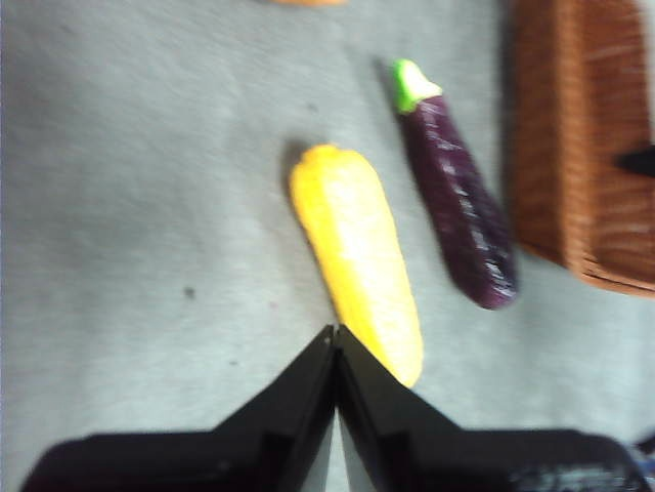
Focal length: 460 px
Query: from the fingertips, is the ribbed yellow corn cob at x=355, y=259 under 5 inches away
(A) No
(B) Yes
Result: B
